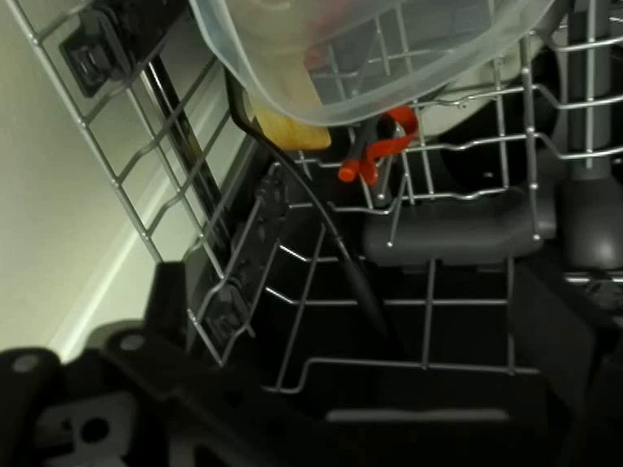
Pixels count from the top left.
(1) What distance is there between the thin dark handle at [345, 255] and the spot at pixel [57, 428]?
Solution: About 13.7 in
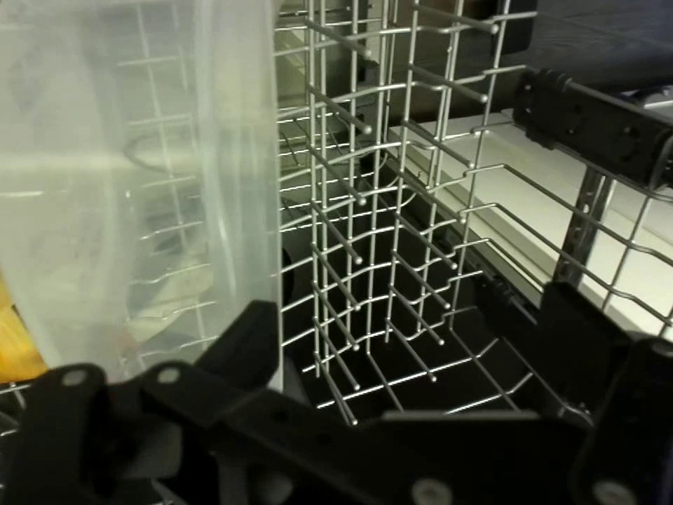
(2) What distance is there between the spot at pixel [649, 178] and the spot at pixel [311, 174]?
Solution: About 8.8 in
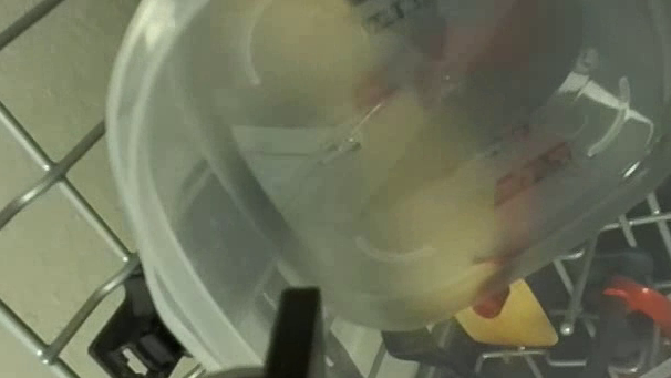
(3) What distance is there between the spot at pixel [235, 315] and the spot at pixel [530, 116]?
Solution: About 4.8 in
